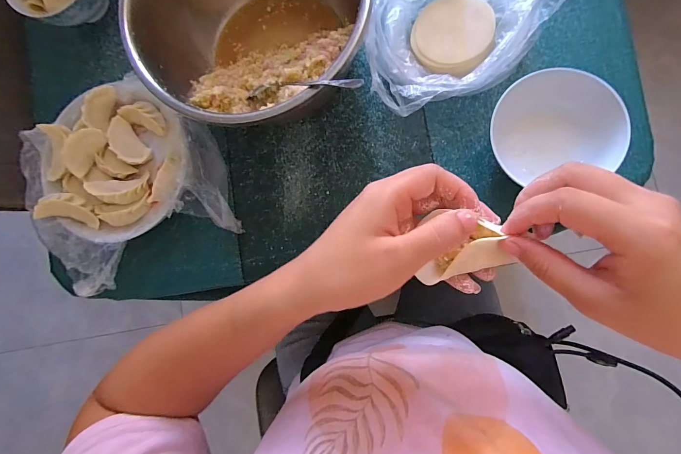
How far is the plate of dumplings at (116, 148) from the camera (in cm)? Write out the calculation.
Endpoints: (42, 157), (186, 157)
Actual size ≈ 17.6 cm
Size in pixels = 186 - 42 = 144 px
Focal length ≈ 340 px
Depth = focal length × actual size / size in pixels = 340 × 17.6 / 144 = 41.6 cm
